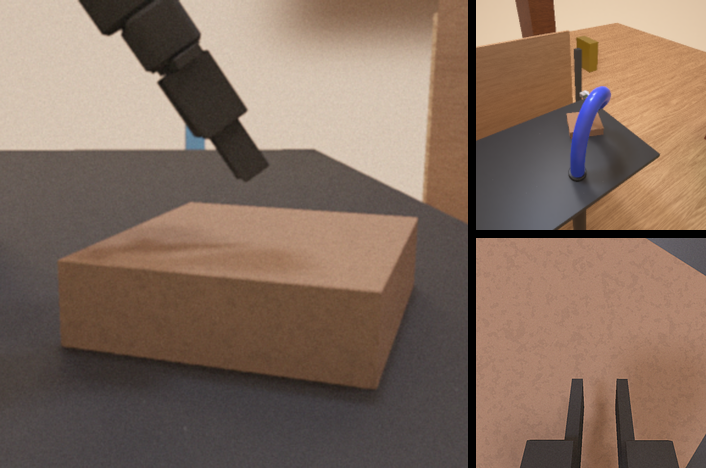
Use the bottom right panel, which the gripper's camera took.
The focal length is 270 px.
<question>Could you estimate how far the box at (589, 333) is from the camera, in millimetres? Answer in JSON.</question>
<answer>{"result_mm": 166}</answer>
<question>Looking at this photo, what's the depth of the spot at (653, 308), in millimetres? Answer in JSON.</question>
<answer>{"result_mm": 166}</answer>
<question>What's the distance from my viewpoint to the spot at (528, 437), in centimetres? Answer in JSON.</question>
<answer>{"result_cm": 16.7}</answer>
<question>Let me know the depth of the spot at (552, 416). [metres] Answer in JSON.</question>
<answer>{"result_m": 0.167}</answer>
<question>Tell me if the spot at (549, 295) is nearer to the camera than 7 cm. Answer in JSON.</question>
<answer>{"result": false}</answer>
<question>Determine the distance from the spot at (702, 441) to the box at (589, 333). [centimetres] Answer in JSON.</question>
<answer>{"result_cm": 13.9}</answer>
